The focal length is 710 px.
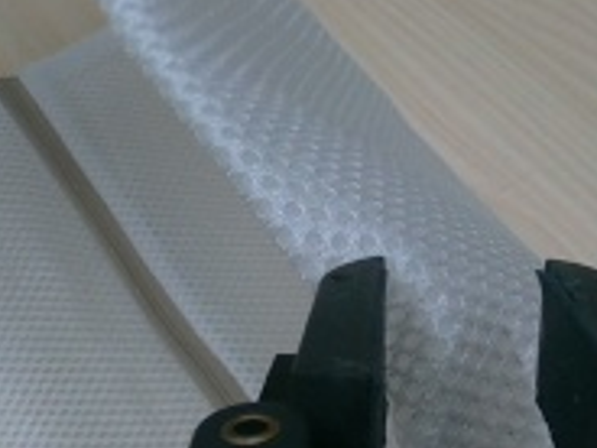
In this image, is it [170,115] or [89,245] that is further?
[170,115]

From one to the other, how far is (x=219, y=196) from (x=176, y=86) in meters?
0.144

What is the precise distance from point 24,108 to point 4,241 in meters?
0.068

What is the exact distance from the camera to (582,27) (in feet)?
1.092

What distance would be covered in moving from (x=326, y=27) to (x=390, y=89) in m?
0.049

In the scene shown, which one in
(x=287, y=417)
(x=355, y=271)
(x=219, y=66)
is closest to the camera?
(x=287, y=417)

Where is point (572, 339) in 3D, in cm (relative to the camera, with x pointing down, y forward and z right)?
(1.4, 8.1, 3.3)

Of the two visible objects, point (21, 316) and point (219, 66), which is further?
point (21, 316)

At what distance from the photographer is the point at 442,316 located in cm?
11.4

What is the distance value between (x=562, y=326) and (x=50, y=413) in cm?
21.8

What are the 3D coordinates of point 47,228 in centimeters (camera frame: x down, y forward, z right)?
(0.3, 30.0, -9.8)

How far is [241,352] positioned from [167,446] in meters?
0.041

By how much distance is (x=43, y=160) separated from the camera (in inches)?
12.52

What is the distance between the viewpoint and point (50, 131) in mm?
326

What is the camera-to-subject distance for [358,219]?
119 mm

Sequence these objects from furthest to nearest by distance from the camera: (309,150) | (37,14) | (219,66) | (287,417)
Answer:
(37,14), (219,66), (309,150), (287,417)

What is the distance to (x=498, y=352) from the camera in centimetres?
11.7

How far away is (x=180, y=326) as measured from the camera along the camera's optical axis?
27.1cm

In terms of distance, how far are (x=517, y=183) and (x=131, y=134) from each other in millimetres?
167

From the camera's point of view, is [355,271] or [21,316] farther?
[21,316]

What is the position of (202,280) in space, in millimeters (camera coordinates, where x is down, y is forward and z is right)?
(22, 280, -36)

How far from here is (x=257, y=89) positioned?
158mm

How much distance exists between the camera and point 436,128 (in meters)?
0.309
